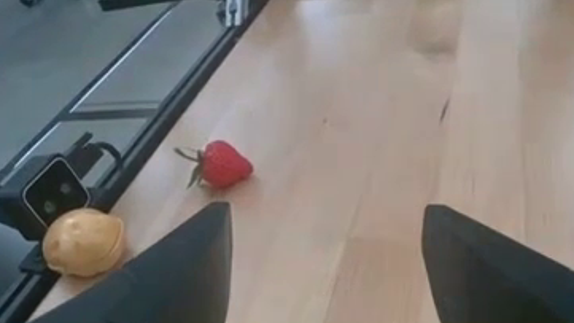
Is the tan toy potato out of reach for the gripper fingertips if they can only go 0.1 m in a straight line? yes
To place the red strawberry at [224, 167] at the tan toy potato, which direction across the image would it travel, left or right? left
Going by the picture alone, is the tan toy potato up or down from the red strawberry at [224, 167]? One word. down
